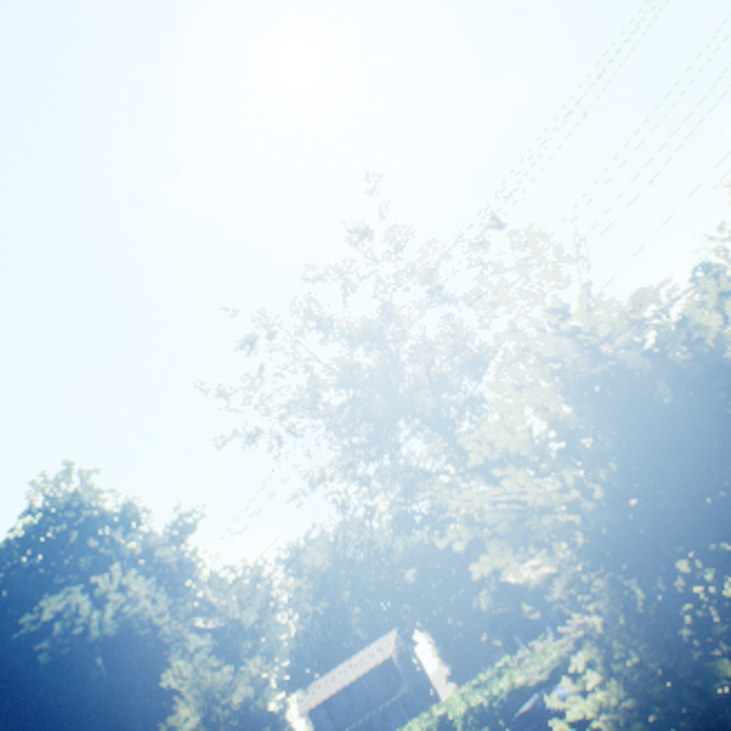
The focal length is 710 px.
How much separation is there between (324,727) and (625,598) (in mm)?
78899

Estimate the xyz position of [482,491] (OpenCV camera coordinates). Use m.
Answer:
(0.79, 0.80, 4.87)

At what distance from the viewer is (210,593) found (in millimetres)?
52096

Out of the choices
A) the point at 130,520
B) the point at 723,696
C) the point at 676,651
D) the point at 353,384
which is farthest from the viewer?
the point at 130,520

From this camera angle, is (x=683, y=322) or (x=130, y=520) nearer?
(x=683, y=322)

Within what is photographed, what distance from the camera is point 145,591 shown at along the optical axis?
141 feet

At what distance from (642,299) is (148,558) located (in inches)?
2035

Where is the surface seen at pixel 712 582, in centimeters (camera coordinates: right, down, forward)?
(206, 125, 432)

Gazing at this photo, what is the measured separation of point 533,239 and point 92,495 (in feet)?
169

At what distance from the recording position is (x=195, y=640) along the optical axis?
4329 centimetres

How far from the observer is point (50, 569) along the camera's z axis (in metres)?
49.2

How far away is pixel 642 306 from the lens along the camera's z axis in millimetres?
4638

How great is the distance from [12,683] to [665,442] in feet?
138

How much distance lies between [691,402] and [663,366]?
241mm

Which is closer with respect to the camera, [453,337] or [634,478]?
[634,478]

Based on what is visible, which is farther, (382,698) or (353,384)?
(382,698)

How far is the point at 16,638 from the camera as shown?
126 ft

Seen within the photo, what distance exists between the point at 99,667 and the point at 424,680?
50721 mm

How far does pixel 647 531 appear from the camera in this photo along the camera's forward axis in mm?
4146

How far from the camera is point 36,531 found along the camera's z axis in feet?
158

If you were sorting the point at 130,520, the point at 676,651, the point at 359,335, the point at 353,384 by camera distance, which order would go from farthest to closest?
the point at 130,520 → the point at 353,384 → the point at 359,335 → the point at 676,651

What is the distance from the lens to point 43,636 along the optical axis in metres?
41.1

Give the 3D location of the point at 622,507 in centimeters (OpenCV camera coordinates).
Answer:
(155, 81, 433)
